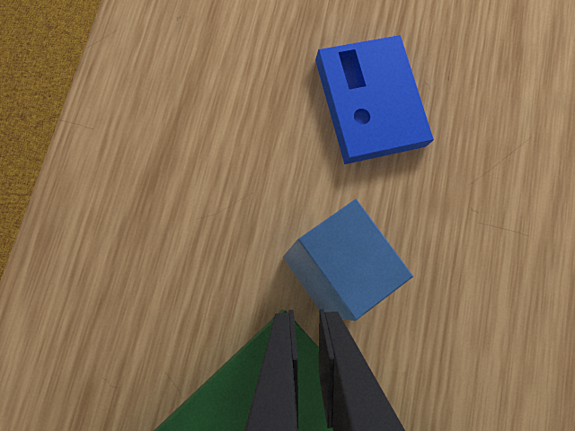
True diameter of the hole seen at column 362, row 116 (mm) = 12
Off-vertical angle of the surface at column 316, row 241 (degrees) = 90
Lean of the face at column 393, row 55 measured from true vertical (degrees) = 90
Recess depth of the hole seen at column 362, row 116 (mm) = 5
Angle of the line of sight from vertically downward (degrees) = 12
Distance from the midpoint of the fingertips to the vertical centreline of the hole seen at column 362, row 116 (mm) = 150
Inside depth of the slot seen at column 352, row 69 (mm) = 11
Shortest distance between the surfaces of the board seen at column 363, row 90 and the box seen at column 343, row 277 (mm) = 48
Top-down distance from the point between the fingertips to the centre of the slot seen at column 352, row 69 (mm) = 181
